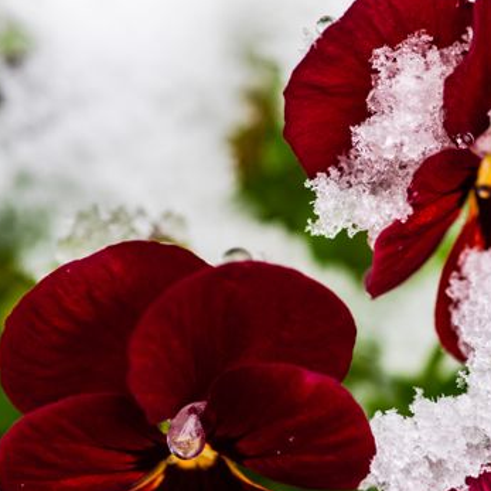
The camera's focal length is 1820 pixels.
Physically, the burgundy petal at (x=234, y=333) is about 1.7 centimetres in length.
